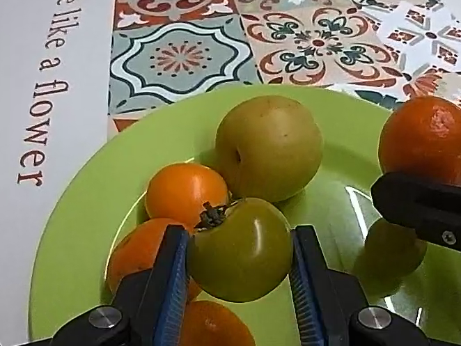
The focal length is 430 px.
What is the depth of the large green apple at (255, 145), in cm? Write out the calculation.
Real span ≈ 4.9 cm
Edges: (215, 139), (321, 156)
Span in pixels = √((321 − 215)² + (156 − 139)²) = 107 px
Depth = focal length × real span / span in pixels = 430 × 4.9 / 107 = 19.7 cm
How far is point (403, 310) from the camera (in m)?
0.17
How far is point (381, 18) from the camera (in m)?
0.33
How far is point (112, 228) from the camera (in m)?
0.19
